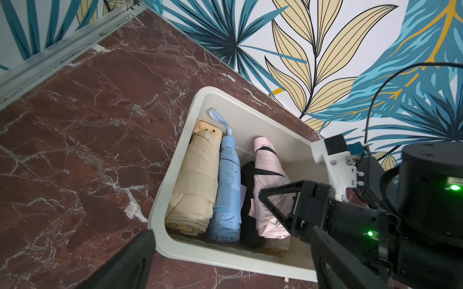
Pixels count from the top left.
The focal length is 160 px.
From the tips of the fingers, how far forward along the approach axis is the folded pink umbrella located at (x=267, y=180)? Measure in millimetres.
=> Approx. 158 mm
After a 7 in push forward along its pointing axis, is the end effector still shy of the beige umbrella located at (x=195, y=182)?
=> No
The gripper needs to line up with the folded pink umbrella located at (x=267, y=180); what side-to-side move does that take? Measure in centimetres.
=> 6.2 cm to the right
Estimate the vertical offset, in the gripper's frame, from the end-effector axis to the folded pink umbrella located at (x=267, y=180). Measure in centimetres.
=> 8.8 cm down
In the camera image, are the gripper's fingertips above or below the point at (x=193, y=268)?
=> Above
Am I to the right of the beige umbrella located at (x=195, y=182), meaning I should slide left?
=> Yes
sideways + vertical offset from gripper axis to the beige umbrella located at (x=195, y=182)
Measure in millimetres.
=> 50 mm to the left; 59 mm down
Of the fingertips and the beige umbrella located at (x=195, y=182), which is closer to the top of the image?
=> The beige umbrella located at (x=195, y=182)
